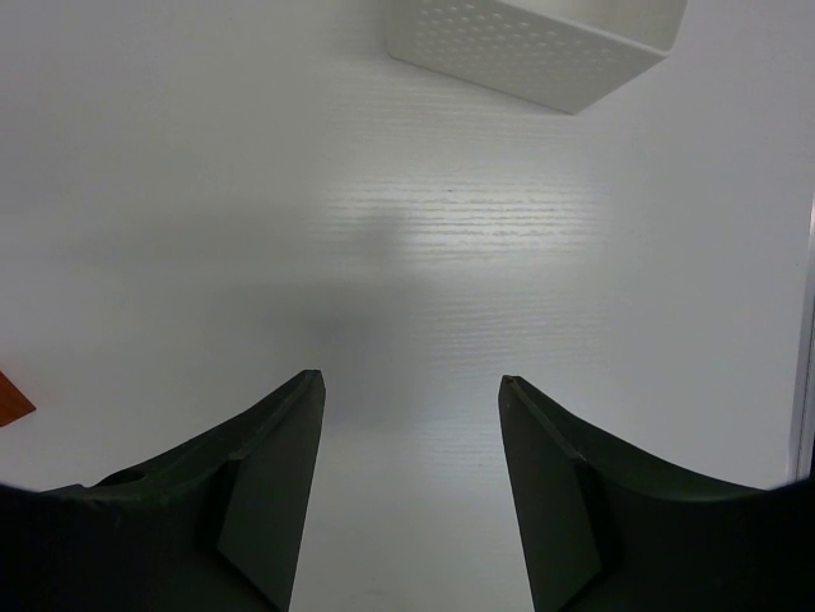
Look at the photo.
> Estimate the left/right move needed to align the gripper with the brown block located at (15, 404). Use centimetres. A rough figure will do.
left: 23 cm
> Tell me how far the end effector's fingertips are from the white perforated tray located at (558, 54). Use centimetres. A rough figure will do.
approximately 17 cm
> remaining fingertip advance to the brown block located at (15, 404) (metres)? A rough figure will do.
approximately 0.07 m
